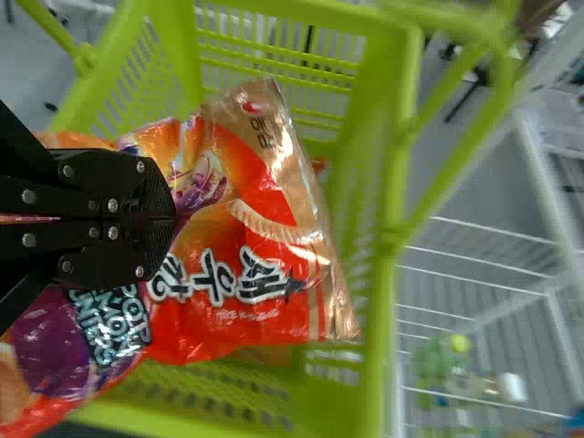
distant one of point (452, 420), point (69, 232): point (452, 420)
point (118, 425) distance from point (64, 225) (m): 0.135
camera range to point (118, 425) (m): 0.187
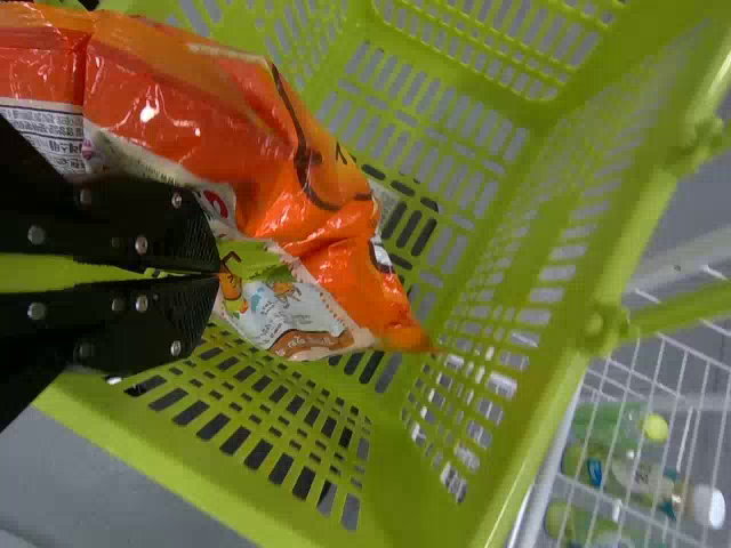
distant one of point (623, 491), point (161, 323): point (623, 491)
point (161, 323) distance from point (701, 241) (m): 0.362
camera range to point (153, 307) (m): 0.134
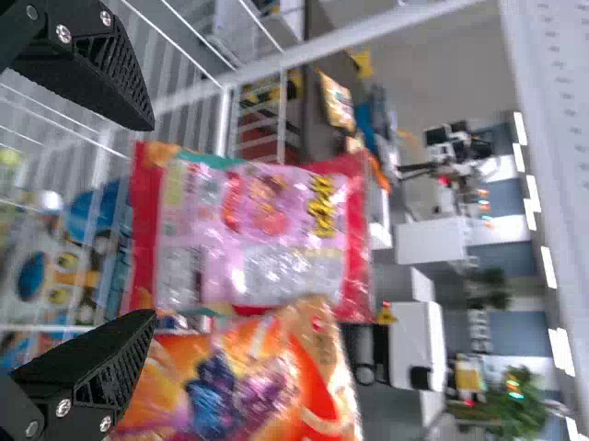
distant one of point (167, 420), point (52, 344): point (52, 344)
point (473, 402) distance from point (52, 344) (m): 7.725
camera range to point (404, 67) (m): 1.912
